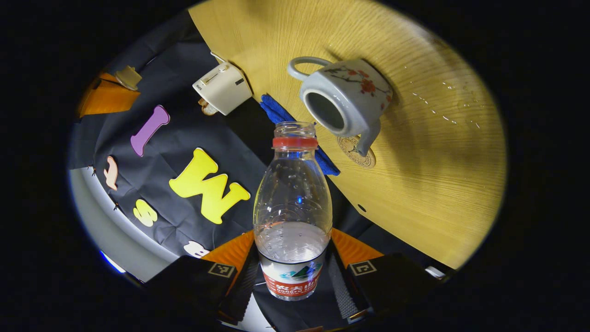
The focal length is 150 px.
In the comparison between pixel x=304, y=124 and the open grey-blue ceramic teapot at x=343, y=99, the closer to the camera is the open grey-blue ceramic teapot at x=343, y=99.
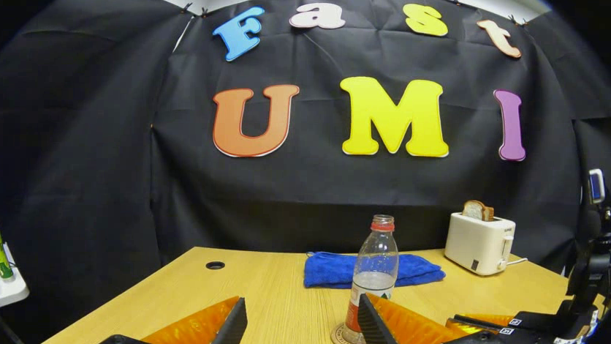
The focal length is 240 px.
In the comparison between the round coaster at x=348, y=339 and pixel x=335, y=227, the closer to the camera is the round coaster at x=348, y=339.
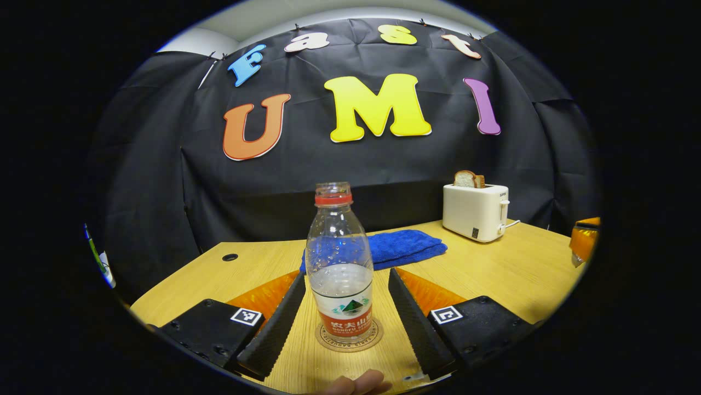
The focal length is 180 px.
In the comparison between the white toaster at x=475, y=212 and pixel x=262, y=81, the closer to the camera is the white toaster at x=475, y=212.
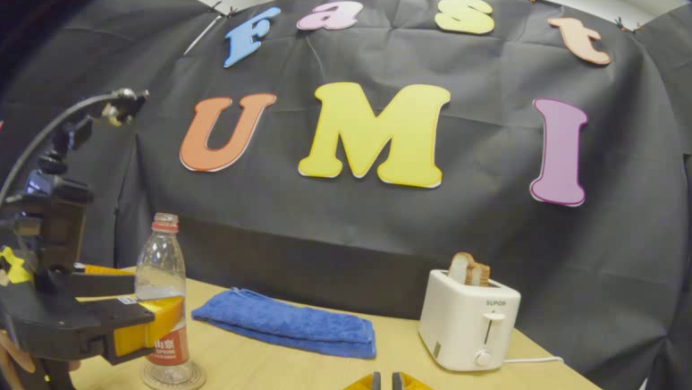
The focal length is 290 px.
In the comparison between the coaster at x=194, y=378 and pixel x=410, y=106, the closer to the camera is the coaster at x=194, y=378.
